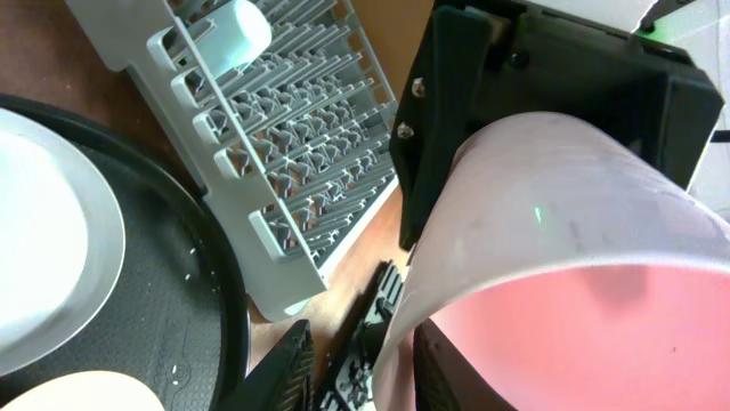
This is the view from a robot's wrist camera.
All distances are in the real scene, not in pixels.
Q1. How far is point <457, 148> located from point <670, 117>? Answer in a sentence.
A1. Measured in 3D, the distance from point <457, 148> to point <670, 117> is 7.4 cm.

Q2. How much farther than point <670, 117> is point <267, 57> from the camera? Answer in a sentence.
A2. The camera's distance to point <267, 57> is greater than its distance to point <670, 117> by 46.0 cm.

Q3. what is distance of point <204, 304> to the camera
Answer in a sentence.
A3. From the look of it, point <204, 304> is 37.8 cm from the camera.

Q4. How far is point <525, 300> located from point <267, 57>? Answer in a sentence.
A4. Going straight from point <525, 300> to point <267, 57> covers 57.4 cm.

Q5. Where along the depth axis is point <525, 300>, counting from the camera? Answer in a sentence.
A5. From the lens, point <525, 300> is about 11.7 cm away.

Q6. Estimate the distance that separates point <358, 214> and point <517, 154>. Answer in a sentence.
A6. A string stretched from point <358, 214> to point <517, 154> would measure 54.0 cm.

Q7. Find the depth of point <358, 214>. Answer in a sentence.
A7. The camera is separated from point <358, 214> by 63.3 cm.

